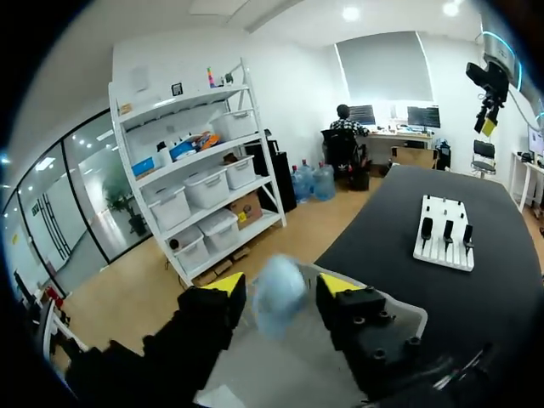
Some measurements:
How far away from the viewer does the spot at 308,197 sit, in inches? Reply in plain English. Along the camera's viewing axis, the spot at 308,197 is 93.9 inches out.
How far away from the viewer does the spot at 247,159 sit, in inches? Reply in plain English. Along the camera's viewing axis, the spot at 247,159 is 58.7 inches out.
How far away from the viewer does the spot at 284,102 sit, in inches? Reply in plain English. Along the camera's viewing axis, the spot at 284,102 is 83.1 inches out.
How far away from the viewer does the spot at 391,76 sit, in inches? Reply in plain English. Along the camera's viewing axis, the spot at 391,76 is 73.6 inches out.
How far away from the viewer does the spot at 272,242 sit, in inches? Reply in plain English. Along the camera's viewing axis, the spot at 272,242 is 68.1 inches out.
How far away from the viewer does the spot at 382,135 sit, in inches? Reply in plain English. Along the camera's viewing axis, the spot at 382,135 is 79.8 inches out.
